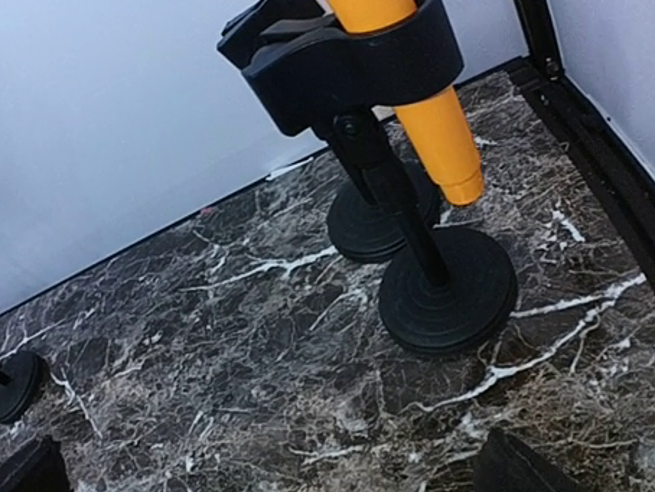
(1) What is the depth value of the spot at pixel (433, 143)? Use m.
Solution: Somewhere near 0.242 m.
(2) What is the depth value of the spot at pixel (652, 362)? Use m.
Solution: Somewhere near 0.269 m.
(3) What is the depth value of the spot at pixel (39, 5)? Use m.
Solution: Somewhere near 0.411 m.
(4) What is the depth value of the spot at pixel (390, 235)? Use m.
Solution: Somewhere near 0.425 m.
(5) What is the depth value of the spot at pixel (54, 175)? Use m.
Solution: Somewhere near 0.572 m.
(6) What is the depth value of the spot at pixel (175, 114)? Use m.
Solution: Somewhere near 0.536 m.
